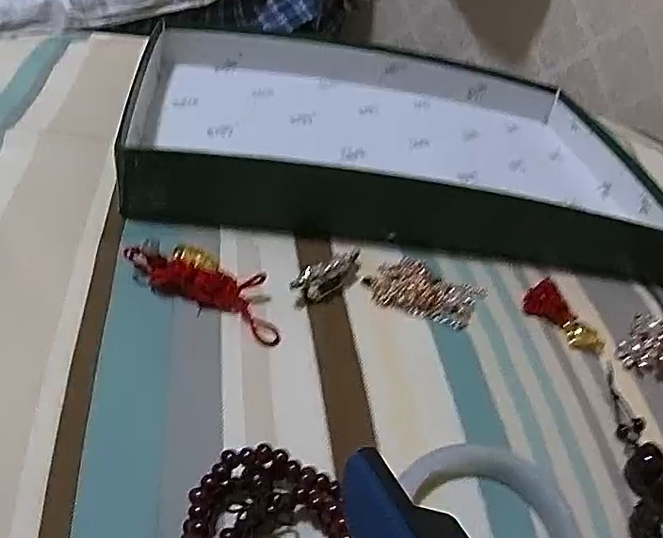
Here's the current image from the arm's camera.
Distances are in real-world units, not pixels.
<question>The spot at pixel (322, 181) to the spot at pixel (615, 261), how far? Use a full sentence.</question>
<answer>The distance separating the spot at pixel (322, 181) and the spot at pixel (615, 261) is roughly 173 mm.</answer>
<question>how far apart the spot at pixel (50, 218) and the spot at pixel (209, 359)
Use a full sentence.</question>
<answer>A string stretched from the spot at pixel (50, 218) to the spot at pixel (209, 359) would measure 102 mm.</answer>
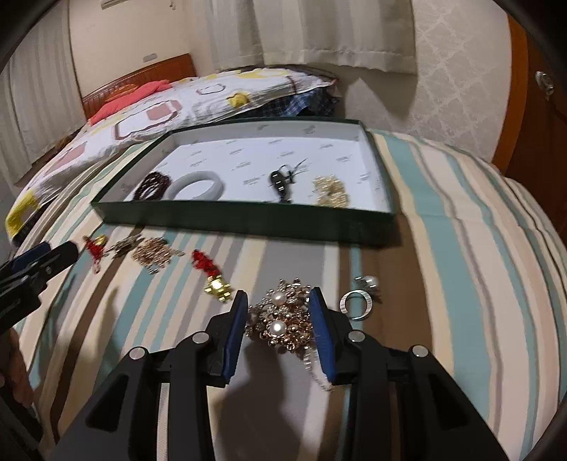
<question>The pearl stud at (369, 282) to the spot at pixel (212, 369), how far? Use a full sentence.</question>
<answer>The distance separating the pearl stud at (369, 282) and the spot at pixel (212, 369) is roughly 102 mm.</answer>
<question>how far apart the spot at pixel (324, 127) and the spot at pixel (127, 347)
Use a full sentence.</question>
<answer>A string stretched from the spot at pixel (324, 127) to the spot at pixel (127, 347) would measure 343 mm.</answer>
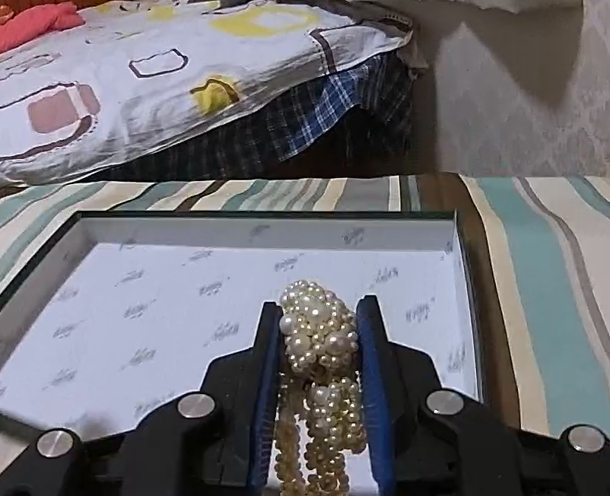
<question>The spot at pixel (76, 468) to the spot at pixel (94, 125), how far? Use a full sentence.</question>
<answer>The distance separating the spot at pixel (76, 468) and the spot at pixel (94, 125) is roughly 726 mm.</answer>
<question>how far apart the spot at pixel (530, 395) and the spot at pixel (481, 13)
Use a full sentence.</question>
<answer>A string stretched from the spot at pixel (530, 395) to the spot at pixel (481, 13) would measure 770 mm.</answer>
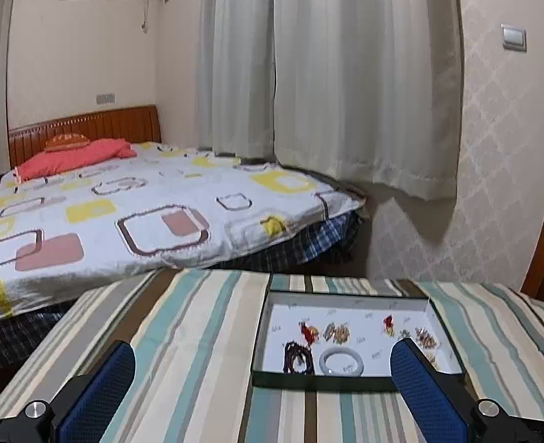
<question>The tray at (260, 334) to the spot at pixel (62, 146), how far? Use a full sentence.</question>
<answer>The distance separating the tray at (260, 334) and the spot at pixel (62, 146) is roughly 2140 mm.</answer>
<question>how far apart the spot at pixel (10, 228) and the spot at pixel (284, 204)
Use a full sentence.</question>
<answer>A string stretched from the spot at pixel (10, 228) to the spot at pixel (284, 204) would measure 963 mm.</answer>
